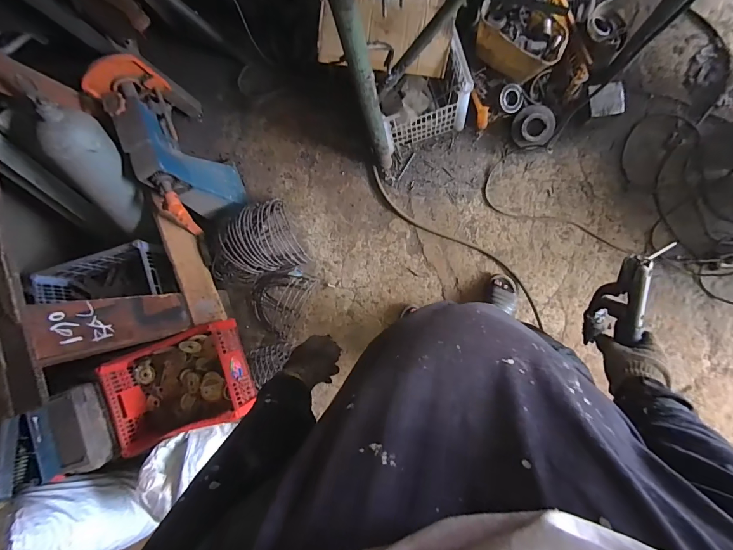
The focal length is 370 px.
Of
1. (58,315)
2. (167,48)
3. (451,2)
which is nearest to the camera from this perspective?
(451,2)

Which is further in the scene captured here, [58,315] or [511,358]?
[58,315]

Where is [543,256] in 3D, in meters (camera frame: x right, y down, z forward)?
(0.611, -0.062, 1.267)

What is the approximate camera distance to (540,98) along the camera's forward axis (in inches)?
48.45

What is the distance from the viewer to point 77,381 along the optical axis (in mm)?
1206

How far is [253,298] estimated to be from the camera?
54.81 inches

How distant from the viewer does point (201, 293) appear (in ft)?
4.087

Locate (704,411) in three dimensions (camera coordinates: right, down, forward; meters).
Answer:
(1.085, 0.439, 1.181)

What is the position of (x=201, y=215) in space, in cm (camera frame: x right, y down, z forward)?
(-57.5, -20.6, 127.8)

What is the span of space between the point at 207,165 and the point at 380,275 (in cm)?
72.7

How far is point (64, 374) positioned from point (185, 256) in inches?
20.52

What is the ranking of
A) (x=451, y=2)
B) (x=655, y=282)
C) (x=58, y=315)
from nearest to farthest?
(x=451, y=2) → (x=58, y=315) → (x=655, y=282)

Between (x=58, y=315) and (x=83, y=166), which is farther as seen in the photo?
(x=83, y=166)

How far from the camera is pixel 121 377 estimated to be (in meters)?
1.228

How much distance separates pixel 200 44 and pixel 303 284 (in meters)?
0.984

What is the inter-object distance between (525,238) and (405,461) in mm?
1196

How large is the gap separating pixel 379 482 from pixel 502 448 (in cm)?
8.1

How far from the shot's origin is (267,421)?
46.6cm

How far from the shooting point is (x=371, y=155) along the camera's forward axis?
1.346 m

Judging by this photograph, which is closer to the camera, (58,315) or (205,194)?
(58,315)

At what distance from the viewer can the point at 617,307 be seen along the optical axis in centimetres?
57.9

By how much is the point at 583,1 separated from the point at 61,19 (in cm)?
153.7

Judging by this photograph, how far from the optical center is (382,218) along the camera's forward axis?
1.349 meters
